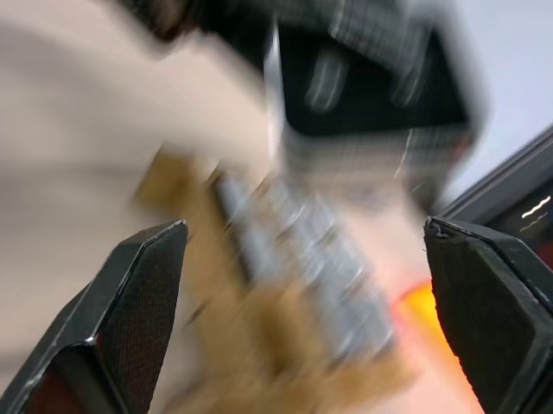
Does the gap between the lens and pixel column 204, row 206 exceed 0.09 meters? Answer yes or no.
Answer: yes
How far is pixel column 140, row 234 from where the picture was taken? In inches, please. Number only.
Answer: 3.4
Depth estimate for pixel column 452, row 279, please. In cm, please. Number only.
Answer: 8.3
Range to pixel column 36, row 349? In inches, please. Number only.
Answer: 2.2
